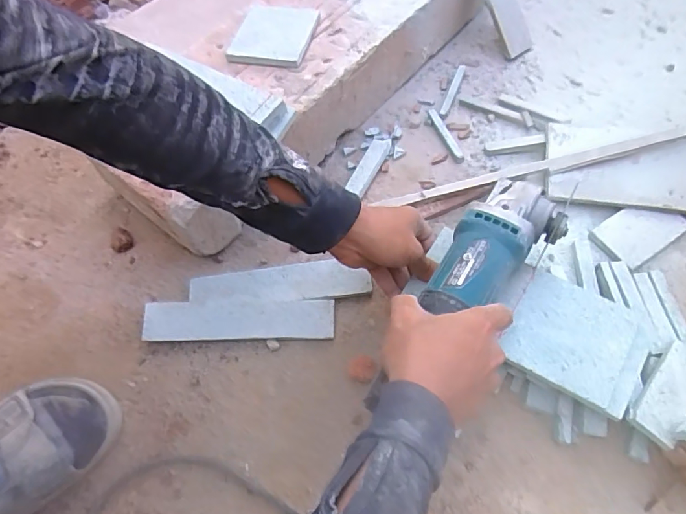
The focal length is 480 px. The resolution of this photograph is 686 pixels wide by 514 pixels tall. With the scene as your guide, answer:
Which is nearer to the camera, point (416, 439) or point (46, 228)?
point (416, 439)

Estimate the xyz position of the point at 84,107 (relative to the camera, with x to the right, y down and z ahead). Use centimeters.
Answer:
(-14.0, -8.1, 26.5)

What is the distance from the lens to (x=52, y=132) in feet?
0.94

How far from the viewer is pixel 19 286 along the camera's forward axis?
581mm

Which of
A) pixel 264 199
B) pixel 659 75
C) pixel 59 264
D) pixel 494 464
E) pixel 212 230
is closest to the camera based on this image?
pixel 264 199

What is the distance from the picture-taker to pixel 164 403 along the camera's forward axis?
19.25 inches

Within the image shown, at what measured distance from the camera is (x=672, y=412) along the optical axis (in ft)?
1.31

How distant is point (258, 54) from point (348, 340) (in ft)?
1.18

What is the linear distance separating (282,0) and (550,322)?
54.1cm

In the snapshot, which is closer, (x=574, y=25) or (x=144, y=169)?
(x=144, y=169)

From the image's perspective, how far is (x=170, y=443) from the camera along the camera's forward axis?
0.47 metres

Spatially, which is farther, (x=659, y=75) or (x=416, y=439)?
(x=659, y=75)

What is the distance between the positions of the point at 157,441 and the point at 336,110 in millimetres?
416

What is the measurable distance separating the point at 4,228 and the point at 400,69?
1.844 feet

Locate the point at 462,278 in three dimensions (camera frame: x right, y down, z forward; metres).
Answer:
(0.098, 0.018, 0.387)

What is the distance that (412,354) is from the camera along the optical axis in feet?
1.05

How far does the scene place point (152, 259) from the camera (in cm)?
58.7

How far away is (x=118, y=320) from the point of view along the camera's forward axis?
0.54m

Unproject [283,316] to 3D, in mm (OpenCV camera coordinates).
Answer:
(-62, 63, 504)

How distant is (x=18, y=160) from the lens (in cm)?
69.7

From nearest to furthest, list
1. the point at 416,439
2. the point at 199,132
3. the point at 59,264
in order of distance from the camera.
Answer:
1. the point at 416,439
2. the point at 199,132
3. the point at 59,264

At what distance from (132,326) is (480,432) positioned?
1.258 feet

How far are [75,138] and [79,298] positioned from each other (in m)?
0.33
